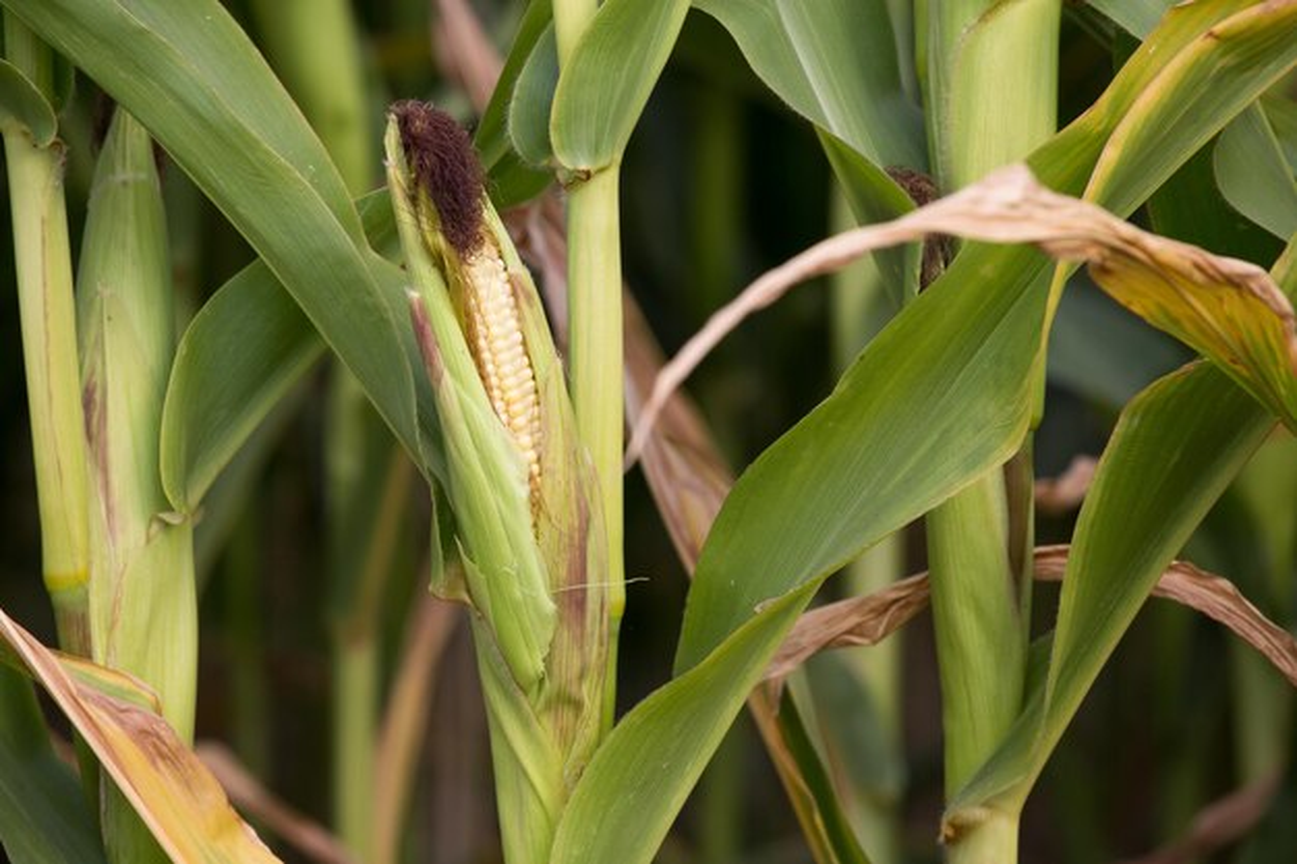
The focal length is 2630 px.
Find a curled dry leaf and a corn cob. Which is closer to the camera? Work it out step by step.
Curled dry leaf: pixel (1068, 235), depth: about 77.8 cm
Corn cob: pixel (475, 272), depth: about 87.4 cm
Depths: 77.8 < 87.4
Answer: curled dry leaf
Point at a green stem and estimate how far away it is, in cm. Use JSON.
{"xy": [597, 367], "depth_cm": 89.9}
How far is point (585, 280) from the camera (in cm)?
89.7
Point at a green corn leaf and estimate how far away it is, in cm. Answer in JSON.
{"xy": [241, 365], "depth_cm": 95.9}
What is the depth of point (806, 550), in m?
0.91
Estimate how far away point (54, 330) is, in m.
0.93
